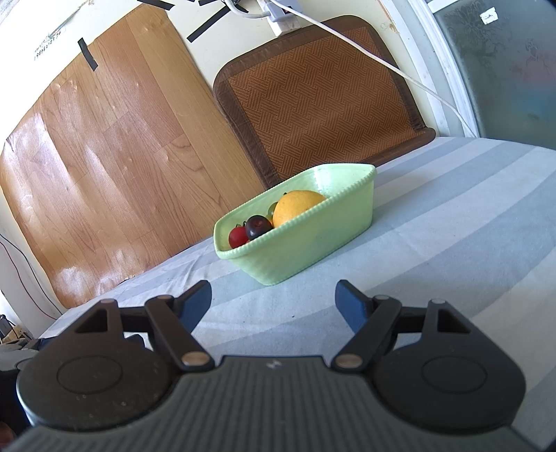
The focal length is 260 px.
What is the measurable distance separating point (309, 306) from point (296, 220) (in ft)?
0.222

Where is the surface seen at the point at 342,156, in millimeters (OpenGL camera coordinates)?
(142, 135, -500)

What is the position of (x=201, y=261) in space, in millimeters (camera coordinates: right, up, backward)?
(-114, -61, -407)

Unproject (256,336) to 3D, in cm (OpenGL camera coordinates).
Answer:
(-1.2, -8.6, -18.7)

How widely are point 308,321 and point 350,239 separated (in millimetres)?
100

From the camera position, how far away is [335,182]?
0.331m

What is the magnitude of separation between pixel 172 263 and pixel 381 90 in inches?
22.20

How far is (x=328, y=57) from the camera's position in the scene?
1.405 ft

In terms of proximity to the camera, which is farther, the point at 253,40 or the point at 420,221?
the point at 253,40

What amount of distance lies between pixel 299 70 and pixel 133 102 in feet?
1.165

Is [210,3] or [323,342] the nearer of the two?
[323,342]

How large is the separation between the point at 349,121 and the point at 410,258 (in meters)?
0.384

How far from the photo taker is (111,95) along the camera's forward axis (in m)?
0.452

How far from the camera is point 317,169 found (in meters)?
0.355

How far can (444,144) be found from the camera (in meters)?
0.343

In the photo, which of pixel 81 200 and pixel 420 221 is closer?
pixel 420 221

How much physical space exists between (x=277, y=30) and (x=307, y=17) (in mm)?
101

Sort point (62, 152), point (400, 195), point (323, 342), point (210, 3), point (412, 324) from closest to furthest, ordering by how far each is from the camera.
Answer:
1. point (412, 324)
2. point (323, 342)
3. point (400, 195)
4. point (210, 3)
5. point (62, 152)

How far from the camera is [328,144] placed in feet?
1.617

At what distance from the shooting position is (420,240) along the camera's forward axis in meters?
0.188

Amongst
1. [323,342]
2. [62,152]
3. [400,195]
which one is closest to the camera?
[323,342]

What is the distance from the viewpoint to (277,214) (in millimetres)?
242

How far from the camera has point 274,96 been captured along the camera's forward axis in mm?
454
